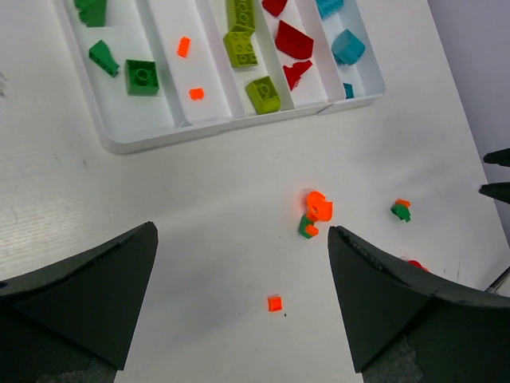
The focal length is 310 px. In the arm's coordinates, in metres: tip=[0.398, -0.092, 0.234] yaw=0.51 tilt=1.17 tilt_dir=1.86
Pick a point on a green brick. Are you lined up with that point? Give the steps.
Green brick: pixel (260, 91)
Going straight down, the gripper lands at: (154, 250)
Gap right in the image ~ 0.114 m
Gap up in the image ~ 0.211 m
Image right, in the arm's axes = (cos(yaw), sin(yaw)) = (cos(0.51), sin(0.51)) = (0.873, 0.488)
Image up, in the arm's axes = (-sin(yaw), cos(yaw)) = (-0.488, 0.873)
Move = gap right * image right + gap up * image up = 0.114 * (0.873, 0.488) + 0.211 * (-0.488, 0.873) = (-0.003, 0.240) m
New position = tip + move = (0.398, -0.092) + (-0.003, 0.240) = (0.395, 0.148) m
Distance to move = sqrt((-0.003)**2 + 0.240**2) = 0.240 m
Lined up (within 0.02 m)? 0.240 >= 0.02, so no
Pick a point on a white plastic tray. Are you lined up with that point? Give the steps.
White plastic tray: pixel (144, 29)
Going straight down, the gripper lands at: (154, 250)
Gap right in the image ~ -0.037 m
Gap up in the image ~ 0.259 m
Image right, in the arm's axes = (cos(yaw), sin(yaw)) = (cos(0.51), sin(0.51)) = (0.873, 0.488)
Image up, in the arm's axes = (-sin(yaw), cos(yaw)) = (-0.488, 0.873)
Move = gap right * image right + gap up * image up = -0.037 * (0.873, 0.488) + 0.259 * (-0.488, 0.873) = (-0.159, 0.208) m
New position = tip + move = (0.398, -0.092) + (-0.159, 0.208) = (0.239, 0.116) m
Distance to move = sqrt((-0.159)**2 + 0.208**2) = 0.262 m
Lined up (within 0.02 m)? 0.262 >= 0.02, so no
